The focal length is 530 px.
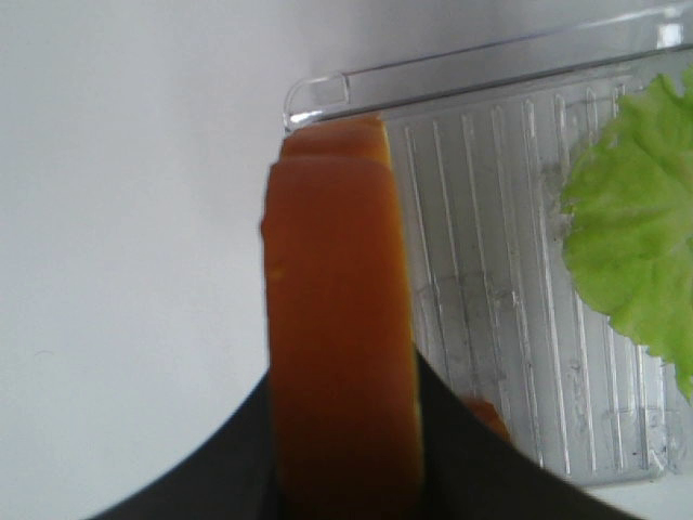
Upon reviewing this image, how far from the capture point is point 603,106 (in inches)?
8.01

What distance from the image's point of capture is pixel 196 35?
206 mm

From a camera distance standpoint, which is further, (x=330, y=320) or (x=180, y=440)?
(x=180, y=440)

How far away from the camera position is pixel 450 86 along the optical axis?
205 mm

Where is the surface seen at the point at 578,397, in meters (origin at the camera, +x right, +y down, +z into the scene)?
(0.101, 0.069, 0.231)

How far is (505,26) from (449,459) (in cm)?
17.2

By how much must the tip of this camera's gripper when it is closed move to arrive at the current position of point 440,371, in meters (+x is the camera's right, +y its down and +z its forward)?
(0.042, 0.027, 0.112)

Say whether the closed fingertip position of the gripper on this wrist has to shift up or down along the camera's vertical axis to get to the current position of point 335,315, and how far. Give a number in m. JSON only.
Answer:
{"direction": "up", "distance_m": 0.022}

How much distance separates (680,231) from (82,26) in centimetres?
23.0

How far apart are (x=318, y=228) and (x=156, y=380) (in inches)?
7.99

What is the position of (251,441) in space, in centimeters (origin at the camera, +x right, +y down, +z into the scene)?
(-1.3, 3.0, 7.8)

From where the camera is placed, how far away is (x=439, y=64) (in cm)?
20.3

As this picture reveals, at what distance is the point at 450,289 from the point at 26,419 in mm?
204

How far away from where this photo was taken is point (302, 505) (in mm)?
67

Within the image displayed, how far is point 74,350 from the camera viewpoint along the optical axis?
0.241m

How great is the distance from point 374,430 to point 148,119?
18.3cm

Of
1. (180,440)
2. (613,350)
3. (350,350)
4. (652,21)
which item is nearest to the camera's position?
(350,350)

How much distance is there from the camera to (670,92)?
0.176 m

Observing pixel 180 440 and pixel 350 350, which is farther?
pixel 180 440

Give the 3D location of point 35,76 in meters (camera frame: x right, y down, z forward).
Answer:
(-0.122, -0.063, 0.213)

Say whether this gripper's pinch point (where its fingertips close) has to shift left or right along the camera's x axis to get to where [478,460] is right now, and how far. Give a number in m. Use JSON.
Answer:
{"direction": "right", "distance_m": 0.018}

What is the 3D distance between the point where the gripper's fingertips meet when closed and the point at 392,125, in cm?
11.8

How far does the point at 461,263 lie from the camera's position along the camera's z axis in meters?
0.222

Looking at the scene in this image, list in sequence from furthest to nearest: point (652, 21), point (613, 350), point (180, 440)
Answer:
1. point (180, 440)
2. point (613, 350)
3. point (652, 21)

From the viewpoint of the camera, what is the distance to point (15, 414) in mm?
250

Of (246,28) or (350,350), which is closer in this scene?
(350,350)

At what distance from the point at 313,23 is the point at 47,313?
0.553 ft
